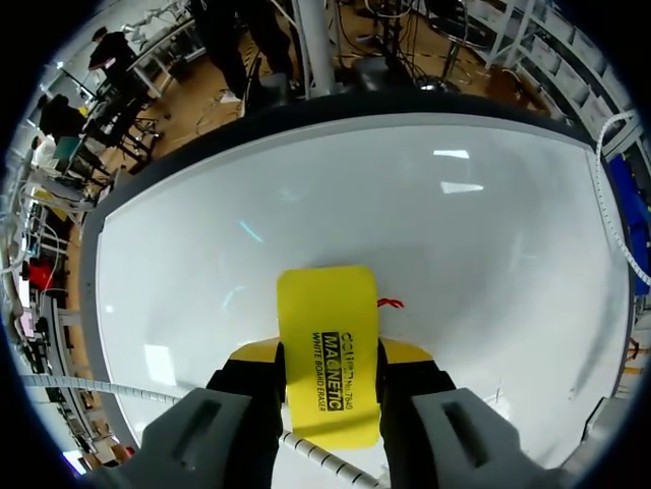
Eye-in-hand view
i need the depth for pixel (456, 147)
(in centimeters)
approximately 14.1 cm
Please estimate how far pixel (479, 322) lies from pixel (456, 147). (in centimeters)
approximately 13.7 cm
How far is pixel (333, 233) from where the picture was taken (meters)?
approximately 0.138 m
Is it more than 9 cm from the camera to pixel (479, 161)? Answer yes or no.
yes
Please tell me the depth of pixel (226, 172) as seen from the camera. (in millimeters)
approximately 159 mm
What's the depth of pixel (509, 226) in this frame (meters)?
approximately 0.124 m
